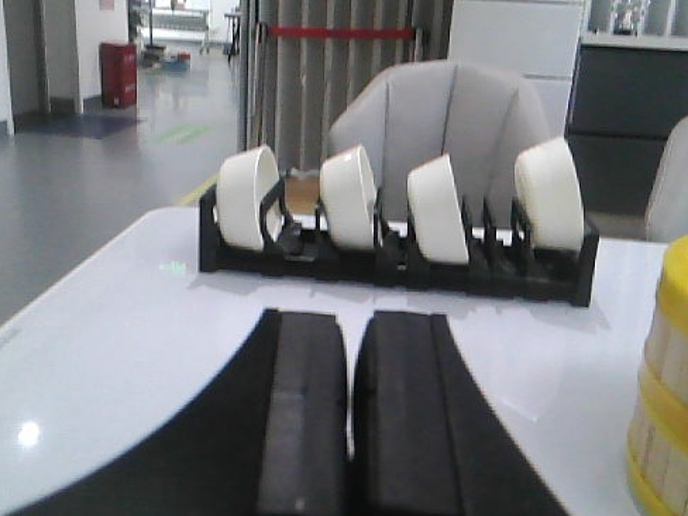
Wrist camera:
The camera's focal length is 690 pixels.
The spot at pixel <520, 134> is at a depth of 1.42 m.
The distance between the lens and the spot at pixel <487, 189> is 1.48 m.
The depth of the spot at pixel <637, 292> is 0.74 m.
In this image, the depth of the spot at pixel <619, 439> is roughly 0.49 m.
